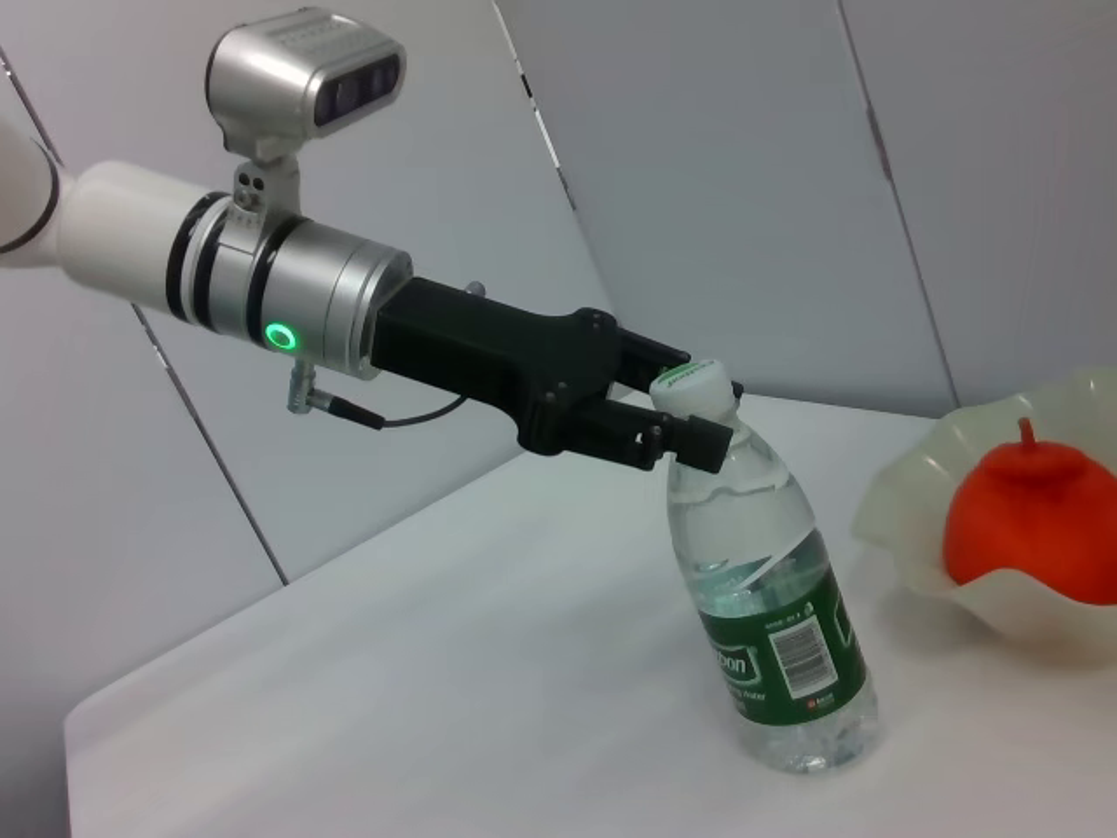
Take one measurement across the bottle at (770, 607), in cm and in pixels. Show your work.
Real span ≈ 18.0 cm
Opposite edges: (682, 365), (829, 767)
Apparent span = √((829 - 682)² + (767 - 365)²) = 428 px
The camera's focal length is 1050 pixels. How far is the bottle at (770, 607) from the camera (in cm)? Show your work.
Distance = focal length · real span / apparent span = 1050 · 18.0 / 428 = 44.2 cm
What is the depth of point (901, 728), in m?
0.454
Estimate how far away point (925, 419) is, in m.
0.728
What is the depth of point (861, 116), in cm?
67.3
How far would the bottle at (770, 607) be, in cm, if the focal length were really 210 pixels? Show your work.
Distance = focal length · real span / apparent span = 210 · 18.0 / 428 = 8.8 cm
